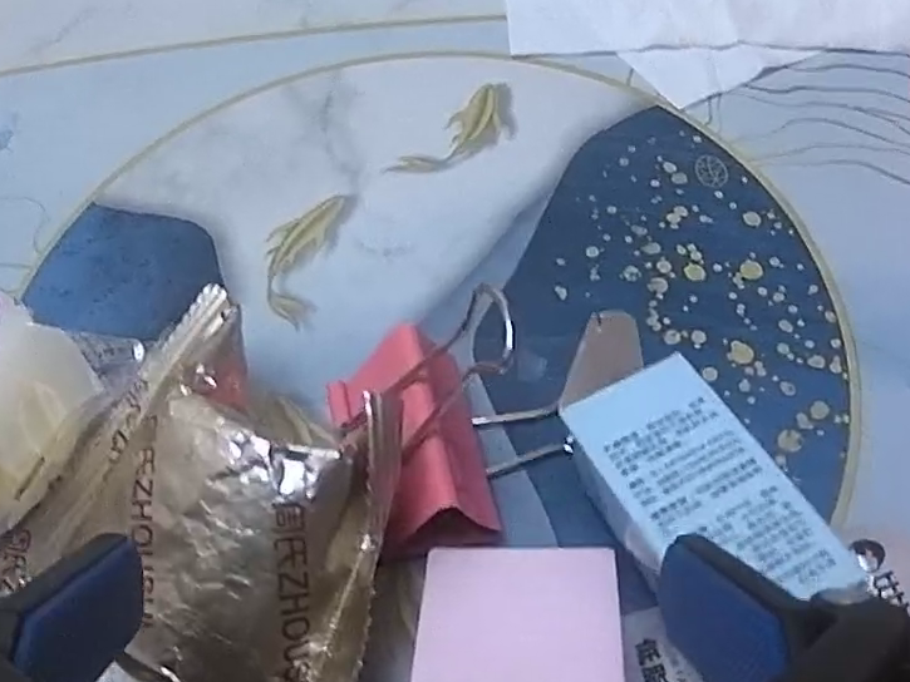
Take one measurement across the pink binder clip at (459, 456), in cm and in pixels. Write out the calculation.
Physical size ~ 5.5 cm
Edges: (404, 324), (493, 538)
Size in pixels = sqrt((493 - 404)**2 + (538 - 324)**2) = 232 px
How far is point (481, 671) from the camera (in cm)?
17.6
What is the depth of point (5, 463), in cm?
20.0
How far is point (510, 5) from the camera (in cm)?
33.8
